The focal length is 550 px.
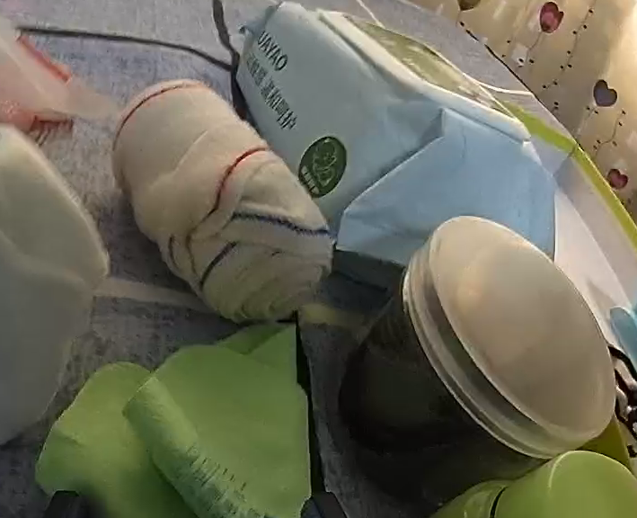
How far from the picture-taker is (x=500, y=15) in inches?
26.60

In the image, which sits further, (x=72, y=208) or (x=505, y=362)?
(x=505, y=362)

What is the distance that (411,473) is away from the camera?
14.4 centimetres

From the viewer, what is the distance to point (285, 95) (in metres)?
0.225

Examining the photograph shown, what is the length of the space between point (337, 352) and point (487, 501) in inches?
2.91

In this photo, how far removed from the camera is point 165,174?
0.499 ft

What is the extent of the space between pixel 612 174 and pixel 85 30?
37.35 inches

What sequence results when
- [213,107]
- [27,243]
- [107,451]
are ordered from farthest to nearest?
1. [213,107]
2. [107,451]
3. [27,243]

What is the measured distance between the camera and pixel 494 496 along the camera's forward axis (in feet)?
0.382

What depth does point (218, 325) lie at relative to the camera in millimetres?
162

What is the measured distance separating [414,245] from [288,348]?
0.053 meters

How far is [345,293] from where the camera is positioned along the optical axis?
0.194m

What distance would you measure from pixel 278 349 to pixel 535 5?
0.732m

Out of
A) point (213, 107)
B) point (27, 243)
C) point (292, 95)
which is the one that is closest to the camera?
point (27, 243)

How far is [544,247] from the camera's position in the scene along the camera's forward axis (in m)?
0.203

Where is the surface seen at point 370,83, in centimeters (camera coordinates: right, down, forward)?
(2.0, -6.2, 18.9)

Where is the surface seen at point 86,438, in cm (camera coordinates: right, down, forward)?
(-5.2, 4.0, 11.1)

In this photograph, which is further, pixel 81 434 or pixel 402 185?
pixel 402 185

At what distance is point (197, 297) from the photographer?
0.166m

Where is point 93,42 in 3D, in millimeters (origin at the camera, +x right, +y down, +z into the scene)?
(-106, -114, 250)

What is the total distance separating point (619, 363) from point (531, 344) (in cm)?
12.2

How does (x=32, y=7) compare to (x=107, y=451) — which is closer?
(x=107, y=451)
